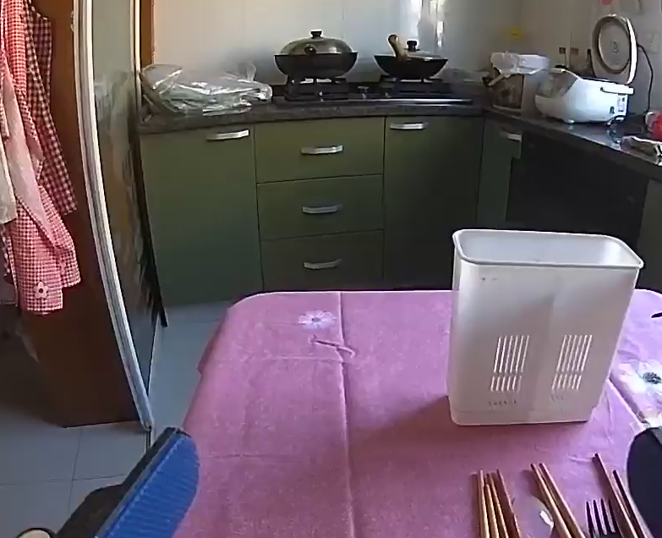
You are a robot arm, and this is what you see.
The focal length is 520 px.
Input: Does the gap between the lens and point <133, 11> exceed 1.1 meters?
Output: Yes
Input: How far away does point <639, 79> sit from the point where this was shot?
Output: 1.61 meters
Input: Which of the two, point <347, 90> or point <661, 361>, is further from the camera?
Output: Point <347, 90>
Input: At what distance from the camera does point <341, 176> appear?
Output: 1.87 meters
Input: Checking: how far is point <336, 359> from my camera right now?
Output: 0.52 meters
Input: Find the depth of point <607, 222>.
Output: 1.27 meters
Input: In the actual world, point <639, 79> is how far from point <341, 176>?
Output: 1.19 meters
